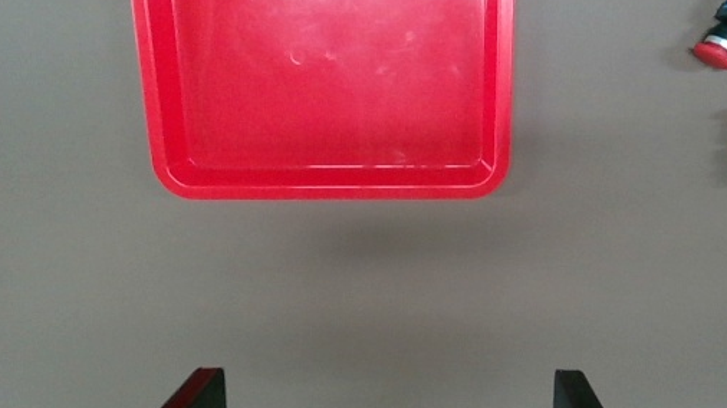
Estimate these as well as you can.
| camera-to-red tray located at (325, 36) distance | 20.3 inches |
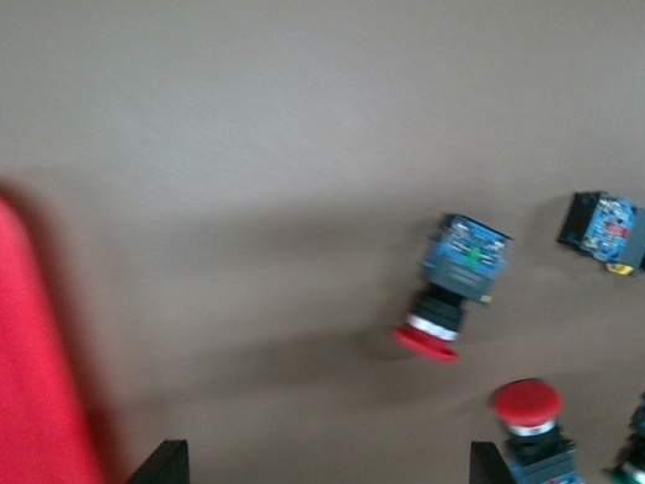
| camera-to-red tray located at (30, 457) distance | 10.8 inches |
